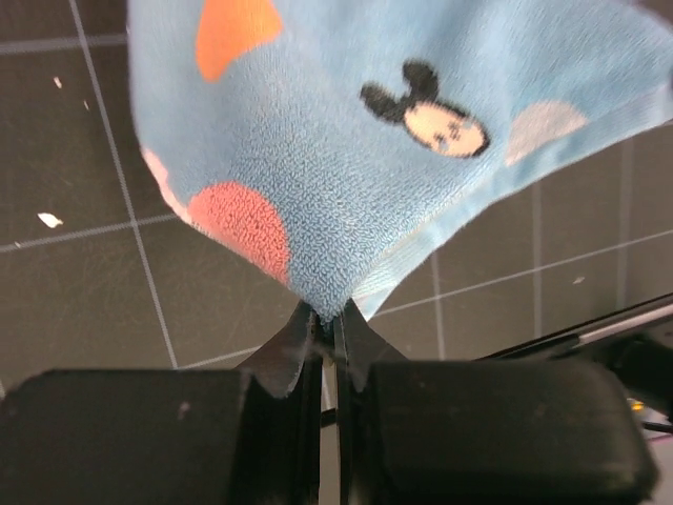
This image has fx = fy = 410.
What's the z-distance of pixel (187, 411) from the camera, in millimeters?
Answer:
Depth: 32 mm.
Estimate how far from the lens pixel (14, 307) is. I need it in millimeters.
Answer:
Its depth is about 255 mm.
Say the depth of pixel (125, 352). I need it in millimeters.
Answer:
It's 282 mm away.
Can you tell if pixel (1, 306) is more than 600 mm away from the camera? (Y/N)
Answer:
N
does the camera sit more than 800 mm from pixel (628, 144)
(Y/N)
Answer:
N
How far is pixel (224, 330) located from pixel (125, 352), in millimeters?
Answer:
That's roughly 67 mm.
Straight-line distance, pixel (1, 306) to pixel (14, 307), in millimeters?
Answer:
About 7 mm apart.
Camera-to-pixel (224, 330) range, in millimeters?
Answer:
That's 300 mm.
